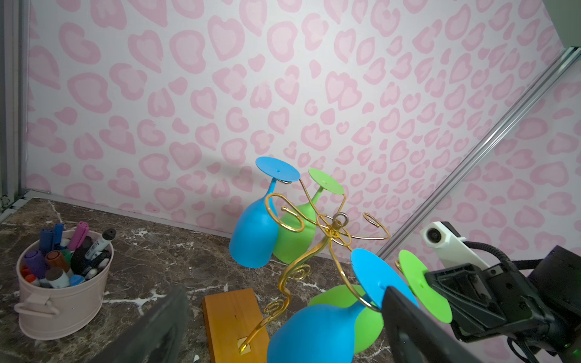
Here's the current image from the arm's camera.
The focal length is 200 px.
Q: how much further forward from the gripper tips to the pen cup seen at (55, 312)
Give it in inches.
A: About 4.0 in.
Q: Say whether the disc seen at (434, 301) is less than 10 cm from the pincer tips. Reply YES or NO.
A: NO.
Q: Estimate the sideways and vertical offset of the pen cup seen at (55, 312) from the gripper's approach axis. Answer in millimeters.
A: Left: 300 mm, down: 176 mm.
